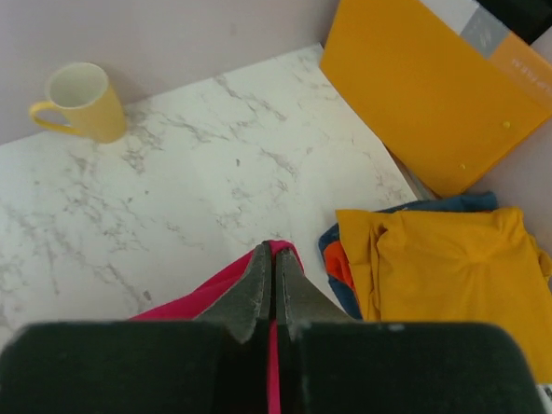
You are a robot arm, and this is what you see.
1. how far is it the point at column 167, row 177 to the point at column 505, row 264
In centimeters, please.
46.2 cm.
2. In terms of depth, which comes first from the camera: the point at column 167, row 177 or the point at column 505, row 264?
The point at column 505, row 264.
3. What depth would a depth sensor at the camera report for the point at column 427, row 147? In centimeters, please.
50.2 cm.
